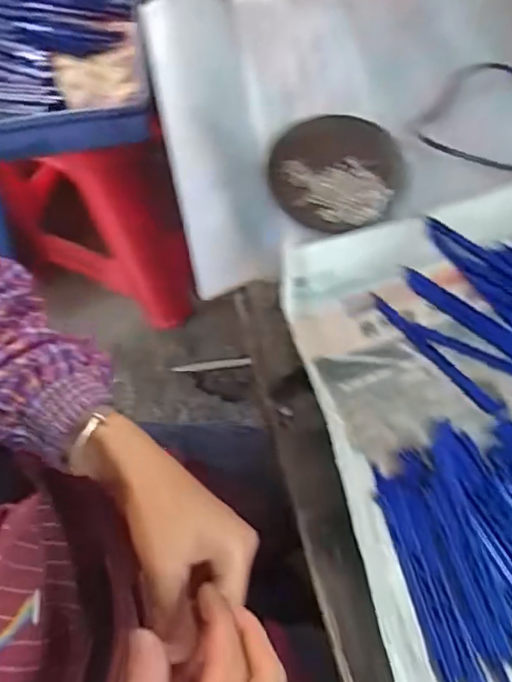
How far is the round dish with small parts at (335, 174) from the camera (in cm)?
45.6
